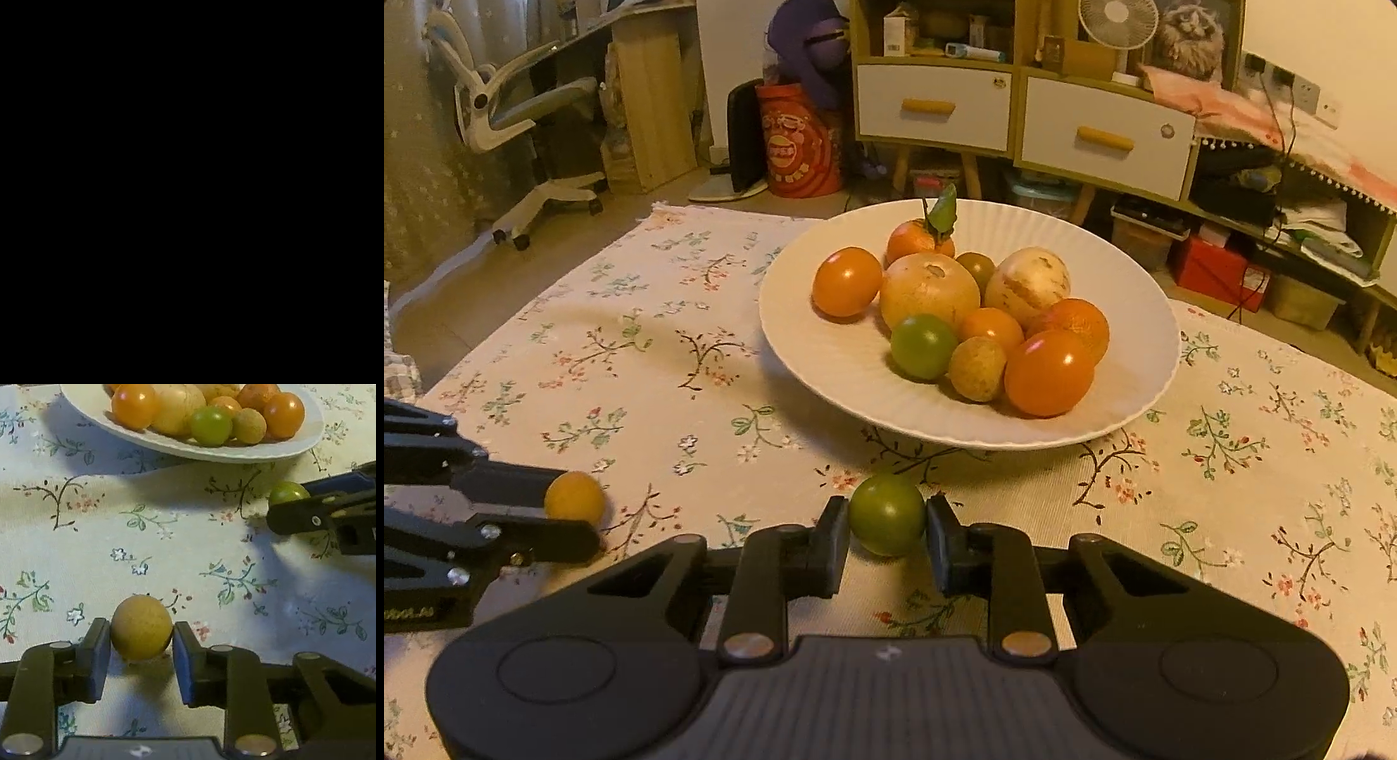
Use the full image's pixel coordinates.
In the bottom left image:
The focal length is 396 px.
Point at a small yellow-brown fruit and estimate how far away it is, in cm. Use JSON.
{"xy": [142, 635], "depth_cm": 14.5}
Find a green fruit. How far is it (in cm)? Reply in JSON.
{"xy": [288, 492], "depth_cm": 21.8}
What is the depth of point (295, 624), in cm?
19.2
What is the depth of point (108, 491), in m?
0.240
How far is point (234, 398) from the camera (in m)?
0.300
